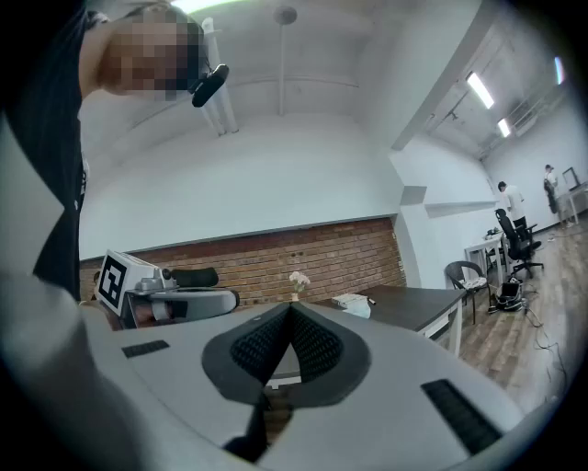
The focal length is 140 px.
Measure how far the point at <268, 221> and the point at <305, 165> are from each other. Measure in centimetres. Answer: 70.9 centimeters.
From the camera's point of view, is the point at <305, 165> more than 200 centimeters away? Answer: No.
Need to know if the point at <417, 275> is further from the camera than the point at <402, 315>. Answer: Yes.
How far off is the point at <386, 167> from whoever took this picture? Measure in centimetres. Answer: 124.9 centimeters.
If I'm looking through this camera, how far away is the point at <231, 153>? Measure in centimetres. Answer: 135.5 centimeters.
